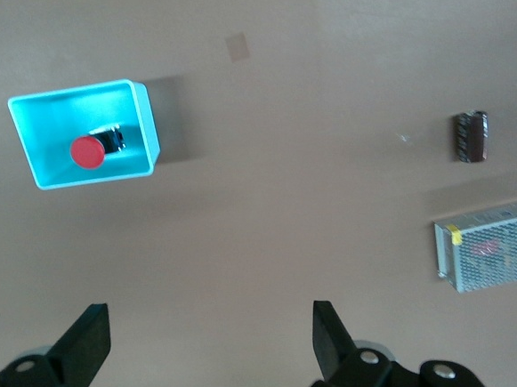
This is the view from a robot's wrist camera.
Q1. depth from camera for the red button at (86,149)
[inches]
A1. I'd say 15.1 in.

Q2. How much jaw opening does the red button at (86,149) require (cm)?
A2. Maybe 3.7 cm.

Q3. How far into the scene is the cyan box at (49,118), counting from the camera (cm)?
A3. Looks like 43.6 cm.

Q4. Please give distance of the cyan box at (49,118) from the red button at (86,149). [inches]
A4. I get 3.9 in.

